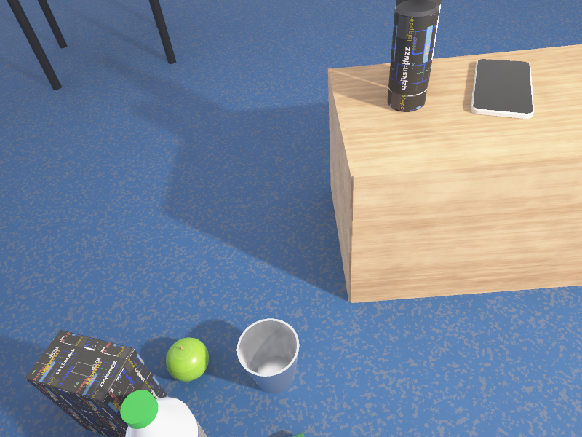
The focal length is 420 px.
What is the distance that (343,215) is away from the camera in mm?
639

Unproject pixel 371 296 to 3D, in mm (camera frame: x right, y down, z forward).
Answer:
(129, 124, 668)

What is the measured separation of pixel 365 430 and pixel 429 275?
239 mm

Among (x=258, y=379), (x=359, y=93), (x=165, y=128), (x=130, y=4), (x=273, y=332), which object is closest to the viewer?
(x=258, y=379)

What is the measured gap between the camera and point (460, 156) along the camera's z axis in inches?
19.97

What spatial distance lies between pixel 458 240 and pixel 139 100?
1035mm

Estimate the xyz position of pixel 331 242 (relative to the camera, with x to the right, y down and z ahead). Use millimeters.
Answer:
(75, 46, 777)

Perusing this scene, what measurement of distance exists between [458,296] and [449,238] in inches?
5.66

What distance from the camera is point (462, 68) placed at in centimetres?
66.8

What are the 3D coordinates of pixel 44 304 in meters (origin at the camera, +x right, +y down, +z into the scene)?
(-0.435, 0.152, 0.732)

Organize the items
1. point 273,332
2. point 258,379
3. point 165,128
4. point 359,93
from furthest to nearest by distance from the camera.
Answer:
point 165,128
point 359,93
point 273,332
point 258,379

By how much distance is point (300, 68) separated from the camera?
4.300 feet

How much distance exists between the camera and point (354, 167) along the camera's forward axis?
1.674 ft

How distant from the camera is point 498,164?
19.31 inches

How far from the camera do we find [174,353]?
0.582 meters

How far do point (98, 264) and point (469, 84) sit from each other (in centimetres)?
71.7

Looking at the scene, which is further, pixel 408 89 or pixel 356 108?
pixel 356 108

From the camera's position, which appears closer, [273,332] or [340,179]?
[273,332]

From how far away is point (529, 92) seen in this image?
583 mm

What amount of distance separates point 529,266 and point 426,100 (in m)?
0.293

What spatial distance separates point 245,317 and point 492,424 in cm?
37.6

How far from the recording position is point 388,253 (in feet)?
1.957

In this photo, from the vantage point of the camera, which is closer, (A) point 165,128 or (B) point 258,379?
(B) point 258,379
